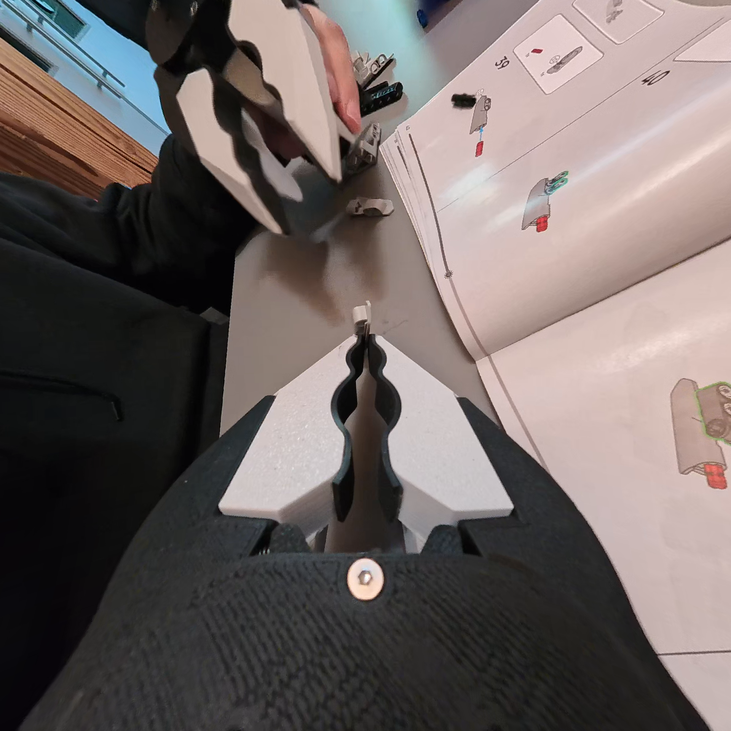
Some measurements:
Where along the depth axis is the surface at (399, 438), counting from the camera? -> 3.2 inches.
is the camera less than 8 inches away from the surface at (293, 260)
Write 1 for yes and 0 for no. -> 0
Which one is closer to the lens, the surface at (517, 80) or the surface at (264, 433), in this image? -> The surface at (264, 433).
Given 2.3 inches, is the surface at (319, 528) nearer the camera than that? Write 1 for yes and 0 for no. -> 0
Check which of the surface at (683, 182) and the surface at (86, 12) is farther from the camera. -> The surface at (86, 12).
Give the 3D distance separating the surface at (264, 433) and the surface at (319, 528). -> 1.1 inches.
